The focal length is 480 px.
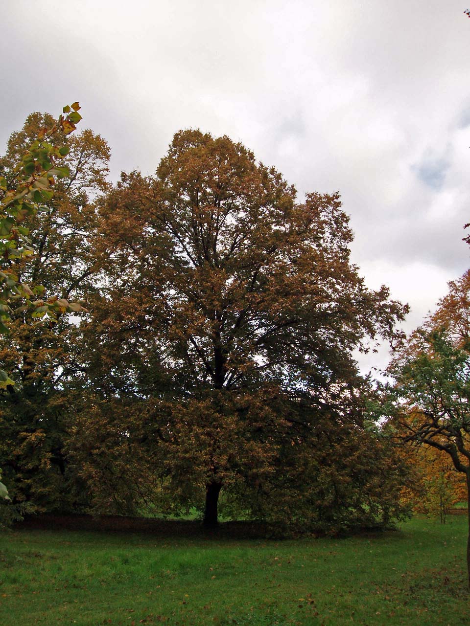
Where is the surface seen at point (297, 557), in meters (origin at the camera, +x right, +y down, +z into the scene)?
(1.85, 7.19, 14.23)

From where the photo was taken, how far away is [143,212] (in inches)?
802

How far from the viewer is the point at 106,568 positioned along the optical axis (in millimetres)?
12477

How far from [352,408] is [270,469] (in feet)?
18.5

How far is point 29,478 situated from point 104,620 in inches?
515

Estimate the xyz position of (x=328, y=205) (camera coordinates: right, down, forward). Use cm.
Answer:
(405, -468, 2103)

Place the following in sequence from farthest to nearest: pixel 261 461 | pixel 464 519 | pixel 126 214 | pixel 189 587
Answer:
1. pixel 464 519
2. pixel 126 214
3. pixel 261 461
4. pixel 189 587

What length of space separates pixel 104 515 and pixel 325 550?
11684mm

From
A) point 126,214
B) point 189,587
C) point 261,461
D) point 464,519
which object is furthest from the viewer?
point 464,519

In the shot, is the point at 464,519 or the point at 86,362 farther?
the point at 464,519

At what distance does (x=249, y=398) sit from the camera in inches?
667

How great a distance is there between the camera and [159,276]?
19000 millimetres

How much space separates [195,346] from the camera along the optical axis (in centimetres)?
1931

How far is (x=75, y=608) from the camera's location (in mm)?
9672

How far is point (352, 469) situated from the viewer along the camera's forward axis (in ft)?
59.2

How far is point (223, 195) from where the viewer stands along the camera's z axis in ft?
66.2

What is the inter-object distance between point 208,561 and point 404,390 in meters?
7.52

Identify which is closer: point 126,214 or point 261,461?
point 261,461

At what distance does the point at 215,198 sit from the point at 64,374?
34.2 feet

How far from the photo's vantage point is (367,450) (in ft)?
59.0

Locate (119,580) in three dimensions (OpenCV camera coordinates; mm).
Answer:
(-2808, 6527, 11805)

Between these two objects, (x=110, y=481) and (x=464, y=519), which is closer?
(x=110, y=481)

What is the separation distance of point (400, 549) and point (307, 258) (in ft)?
34.4
